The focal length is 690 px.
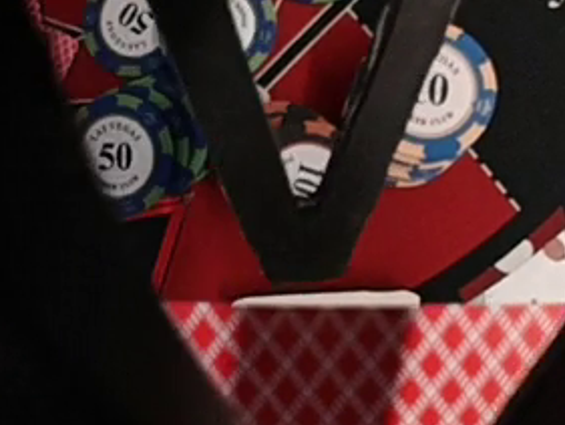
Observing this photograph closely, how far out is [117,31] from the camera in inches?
8.85

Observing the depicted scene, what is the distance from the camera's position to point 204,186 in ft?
0.753

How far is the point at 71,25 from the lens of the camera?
0.230m

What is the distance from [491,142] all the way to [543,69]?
3.1 centimetres

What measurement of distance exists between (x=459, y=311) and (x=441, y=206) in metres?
0.167

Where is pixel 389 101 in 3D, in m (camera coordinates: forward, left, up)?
(0.119, -0.019, 0.020)

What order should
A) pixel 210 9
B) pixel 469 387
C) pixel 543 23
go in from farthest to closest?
pixel 543 23 → pixel 210 9 → pixel 469 387

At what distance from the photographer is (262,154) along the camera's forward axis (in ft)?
0.399

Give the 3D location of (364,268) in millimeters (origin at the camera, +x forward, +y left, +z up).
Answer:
(228, -28, -19)

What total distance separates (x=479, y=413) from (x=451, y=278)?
0.168 meters

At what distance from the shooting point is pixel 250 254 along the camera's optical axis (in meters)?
0.231

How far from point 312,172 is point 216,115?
0.281 ft

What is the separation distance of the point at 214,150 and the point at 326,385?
0.217 feet

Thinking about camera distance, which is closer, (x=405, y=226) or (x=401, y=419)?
(x=401, y=419)

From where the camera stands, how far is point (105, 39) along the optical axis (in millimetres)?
226

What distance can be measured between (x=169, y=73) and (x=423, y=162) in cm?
8.8

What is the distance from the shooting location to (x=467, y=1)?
214 millimetres

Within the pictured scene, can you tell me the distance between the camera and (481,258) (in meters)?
0.224

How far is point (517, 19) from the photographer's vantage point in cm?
21.3

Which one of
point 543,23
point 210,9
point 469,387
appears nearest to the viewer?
point 469,387

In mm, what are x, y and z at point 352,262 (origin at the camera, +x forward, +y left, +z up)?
(228, -23, -17)

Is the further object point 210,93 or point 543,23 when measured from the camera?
point 543,23

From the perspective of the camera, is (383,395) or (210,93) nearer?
(383,395)
